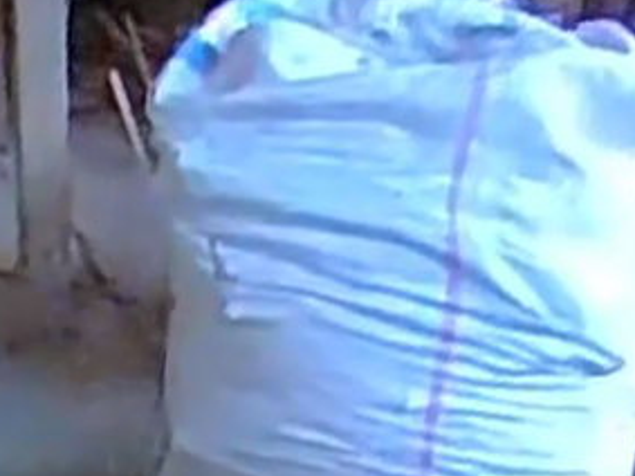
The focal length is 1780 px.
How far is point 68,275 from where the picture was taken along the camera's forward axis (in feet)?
7.480

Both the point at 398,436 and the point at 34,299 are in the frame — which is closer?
the point at 398,436

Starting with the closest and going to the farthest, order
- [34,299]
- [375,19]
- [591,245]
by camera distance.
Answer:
1. [591,245]
2. [375,19]
3. [34,299]

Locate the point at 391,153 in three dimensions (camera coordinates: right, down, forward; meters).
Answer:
(0.057, -0.065, 1.379)

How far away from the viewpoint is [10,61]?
289.5 cm

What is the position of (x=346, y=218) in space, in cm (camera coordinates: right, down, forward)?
(2.3, -1.5, 138.6)

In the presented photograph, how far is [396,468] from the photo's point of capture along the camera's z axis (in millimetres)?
1440

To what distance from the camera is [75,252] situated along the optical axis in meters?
2.266

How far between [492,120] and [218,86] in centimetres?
22.5

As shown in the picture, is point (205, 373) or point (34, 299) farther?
point (34, 299)

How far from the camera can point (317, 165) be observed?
138.7cm

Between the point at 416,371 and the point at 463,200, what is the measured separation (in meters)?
0.144

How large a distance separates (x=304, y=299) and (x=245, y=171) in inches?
4.37

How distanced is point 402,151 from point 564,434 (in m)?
0.278

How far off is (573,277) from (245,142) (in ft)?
0.910

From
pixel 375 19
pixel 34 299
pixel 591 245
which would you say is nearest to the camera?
pixel 591 245

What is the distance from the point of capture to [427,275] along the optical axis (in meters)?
1.397

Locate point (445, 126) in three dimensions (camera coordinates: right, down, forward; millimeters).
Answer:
(99, -86, 1376)

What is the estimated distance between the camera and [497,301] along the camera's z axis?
139.7cm

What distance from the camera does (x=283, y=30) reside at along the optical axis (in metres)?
1.458

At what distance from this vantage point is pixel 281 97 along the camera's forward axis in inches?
55.56

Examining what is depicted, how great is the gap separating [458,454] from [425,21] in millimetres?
369
